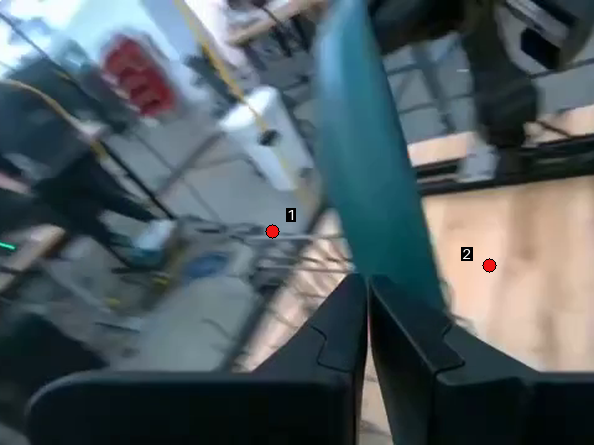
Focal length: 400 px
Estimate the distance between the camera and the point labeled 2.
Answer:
around 0.51 meters
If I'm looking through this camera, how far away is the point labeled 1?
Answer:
around 2.70 meters
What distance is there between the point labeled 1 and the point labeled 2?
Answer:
around 2.23 meters
